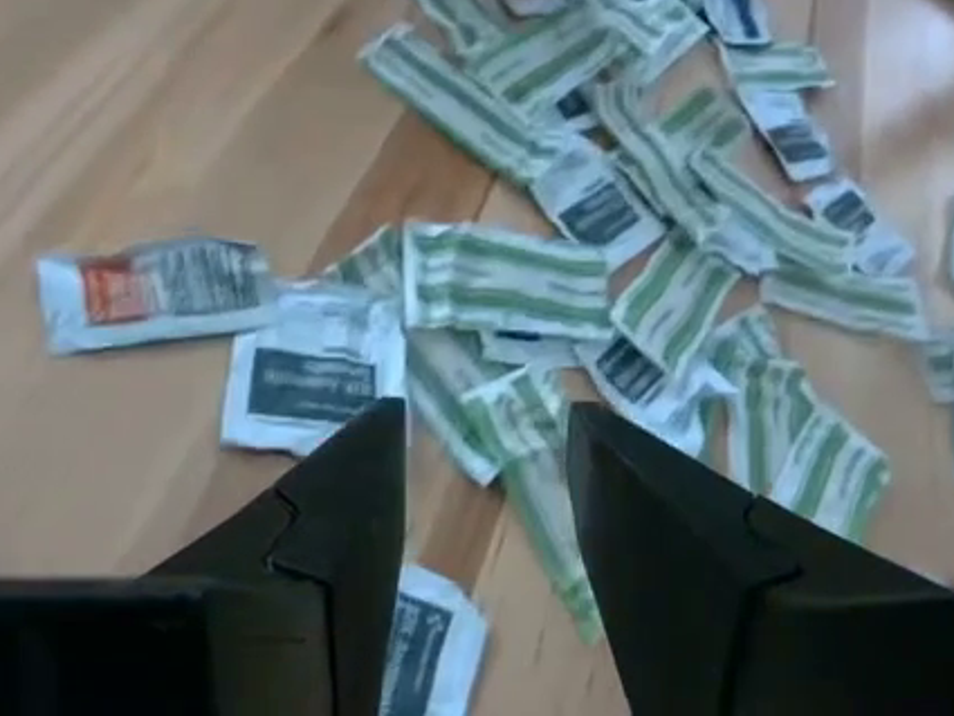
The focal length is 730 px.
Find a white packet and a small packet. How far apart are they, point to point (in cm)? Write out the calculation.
White packet: at (180, 288), depth ≈ 21.3 cm
Small packet: at (838, 203), depth ≈ 36.3 cm
Gap across the image ≈ 28.4 cm
Depth gap = 36.3 - 21.3 = 15.0 cm
Distance = sqrt(gap across the image^2 + depth gap^2) = sqrt(28.4^2 + 15.0^2) = 32.1 cm
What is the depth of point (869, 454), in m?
0.28
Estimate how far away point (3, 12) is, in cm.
23.1
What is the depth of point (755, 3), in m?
0.41
